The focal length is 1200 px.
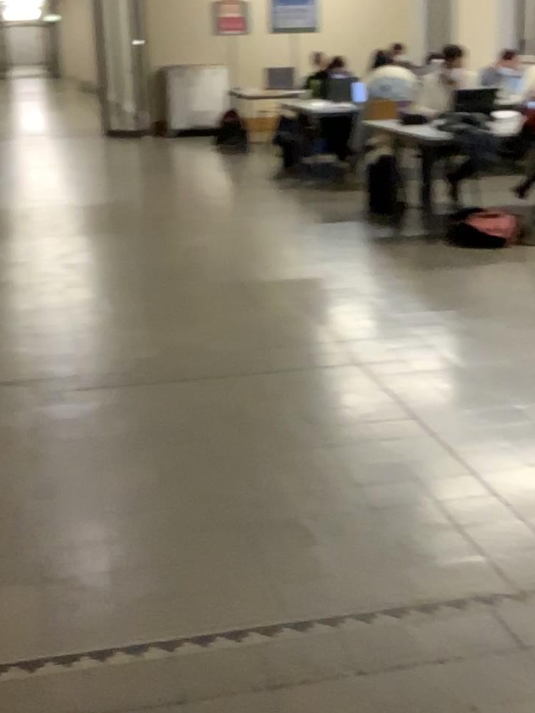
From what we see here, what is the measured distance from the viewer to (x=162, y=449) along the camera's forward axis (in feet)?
13.7

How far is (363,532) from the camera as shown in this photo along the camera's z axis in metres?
3.47

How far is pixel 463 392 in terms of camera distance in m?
4.72

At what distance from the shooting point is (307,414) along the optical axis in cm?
451

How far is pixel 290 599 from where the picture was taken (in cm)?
308

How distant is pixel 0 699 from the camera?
8.70 feet

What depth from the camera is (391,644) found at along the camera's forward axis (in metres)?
2.84

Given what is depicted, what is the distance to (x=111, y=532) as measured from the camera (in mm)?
3505

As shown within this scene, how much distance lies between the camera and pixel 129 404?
4662mm
